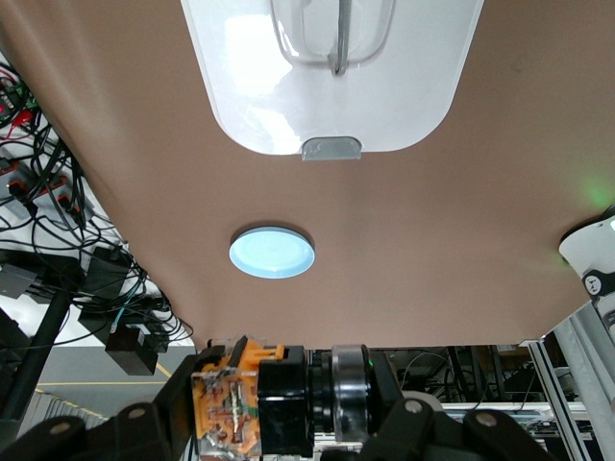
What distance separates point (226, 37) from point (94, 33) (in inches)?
10.04

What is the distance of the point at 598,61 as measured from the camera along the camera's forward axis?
490 mm

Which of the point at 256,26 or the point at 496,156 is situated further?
the point at 496,156

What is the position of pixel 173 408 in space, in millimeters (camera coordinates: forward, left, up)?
(119, 44, -57)

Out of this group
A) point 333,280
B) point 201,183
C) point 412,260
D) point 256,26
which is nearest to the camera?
point 256,26

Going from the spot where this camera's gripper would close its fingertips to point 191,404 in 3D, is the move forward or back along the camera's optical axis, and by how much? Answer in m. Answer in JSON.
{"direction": "back", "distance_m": 0.028}

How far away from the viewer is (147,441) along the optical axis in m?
0.09

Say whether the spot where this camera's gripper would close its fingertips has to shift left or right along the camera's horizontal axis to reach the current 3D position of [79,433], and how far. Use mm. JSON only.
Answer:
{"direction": "left", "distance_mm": 53}

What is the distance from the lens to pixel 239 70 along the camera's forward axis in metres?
0.33

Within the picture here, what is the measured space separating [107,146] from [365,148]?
0.43m

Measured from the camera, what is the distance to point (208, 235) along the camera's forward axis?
78.6 centimetres

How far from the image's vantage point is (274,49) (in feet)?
1.04

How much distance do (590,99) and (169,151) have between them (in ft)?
2.10

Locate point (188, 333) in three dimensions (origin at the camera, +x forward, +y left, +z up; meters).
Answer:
(1.187, 0.386, -0.326)

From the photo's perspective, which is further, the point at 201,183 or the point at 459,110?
the point at 201,183

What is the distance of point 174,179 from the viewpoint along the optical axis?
2.140 feet

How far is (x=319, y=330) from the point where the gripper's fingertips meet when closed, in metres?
1.07

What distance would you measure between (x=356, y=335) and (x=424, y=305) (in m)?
0.28

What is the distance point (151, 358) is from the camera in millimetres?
1178

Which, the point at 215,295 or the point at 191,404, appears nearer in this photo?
the point at 191,404

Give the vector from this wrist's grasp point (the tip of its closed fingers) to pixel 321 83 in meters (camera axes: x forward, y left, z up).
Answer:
(0.179, -0.022, 0.198)

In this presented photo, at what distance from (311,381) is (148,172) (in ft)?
1.97

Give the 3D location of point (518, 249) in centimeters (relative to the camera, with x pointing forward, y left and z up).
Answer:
(83.7, -47.3, -3.9)

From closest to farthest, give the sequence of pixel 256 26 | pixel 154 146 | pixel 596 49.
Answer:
pixel 256 26 < pixel 596 49 < pixel 154 146

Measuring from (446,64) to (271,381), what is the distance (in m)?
0.32

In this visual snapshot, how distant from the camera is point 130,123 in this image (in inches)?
21.95

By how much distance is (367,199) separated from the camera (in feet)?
2.29
